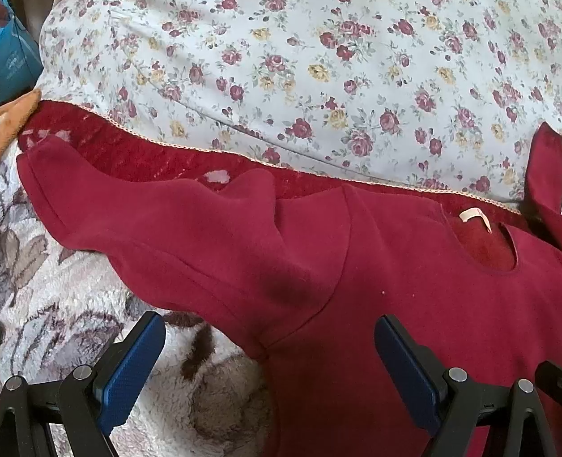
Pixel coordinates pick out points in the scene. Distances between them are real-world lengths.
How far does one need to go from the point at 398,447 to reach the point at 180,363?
125 millimetres

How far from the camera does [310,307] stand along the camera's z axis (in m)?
0.15

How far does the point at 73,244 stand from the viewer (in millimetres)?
209

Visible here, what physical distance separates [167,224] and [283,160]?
217 millimetres

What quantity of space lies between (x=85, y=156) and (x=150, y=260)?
270mm

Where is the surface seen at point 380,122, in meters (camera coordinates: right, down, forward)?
(0.123, -0.132, 0.311)

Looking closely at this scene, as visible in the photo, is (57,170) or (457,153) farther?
(457,153)

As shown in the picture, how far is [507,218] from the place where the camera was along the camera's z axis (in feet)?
0.96

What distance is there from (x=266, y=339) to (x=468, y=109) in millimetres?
372

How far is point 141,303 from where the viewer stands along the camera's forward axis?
0.16 m

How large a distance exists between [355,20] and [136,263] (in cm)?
37.7

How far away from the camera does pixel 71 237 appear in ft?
0.71

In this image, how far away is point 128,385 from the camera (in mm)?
68

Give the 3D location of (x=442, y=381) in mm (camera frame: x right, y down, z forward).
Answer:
(50, 45, 64)

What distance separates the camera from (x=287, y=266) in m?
0.16

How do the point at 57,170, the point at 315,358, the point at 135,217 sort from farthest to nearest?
the point at 57,170
the point at 135,217
the point at 315,358

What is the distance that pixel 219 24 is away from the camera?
32.1 centimetres

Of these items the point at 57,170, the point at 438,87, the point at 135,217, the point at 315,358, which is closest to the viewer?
the point at 315,358

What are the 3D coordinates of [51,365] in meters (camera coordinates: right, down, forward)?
(-0.139, 0.081, 0.108)

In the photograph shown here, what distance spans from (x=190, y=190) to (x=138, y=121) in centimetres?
26.1

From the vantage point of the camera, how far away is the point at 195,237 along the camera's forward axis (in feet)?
0.54

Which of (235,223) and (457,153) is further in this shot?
(457,153)

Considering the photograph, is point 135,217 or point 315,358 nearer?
point 315,358
